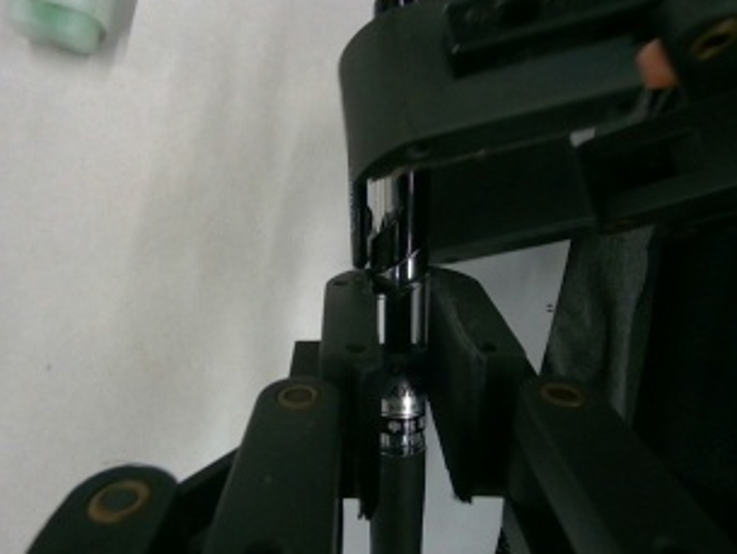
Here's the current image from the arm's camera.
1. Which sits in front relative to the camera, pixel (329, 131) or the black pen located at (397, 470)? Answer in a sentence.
I'd say the black pen located at (397, 470).
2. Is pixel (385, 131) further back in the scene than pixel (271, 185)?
no
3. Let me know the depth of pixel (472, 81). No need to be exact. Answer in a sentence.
It's roughly 0.06 m from the lens.
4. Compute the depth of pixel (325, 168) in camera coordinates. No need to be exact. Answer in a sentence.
The camera is 0.15 m from pixel (325, 168).
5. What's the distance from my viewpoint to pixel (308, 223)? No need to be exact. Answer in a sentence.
It's about 0.15 m away.
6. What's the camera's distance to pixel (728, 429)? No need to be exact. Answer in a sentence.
Its depth is about 0.23 m.
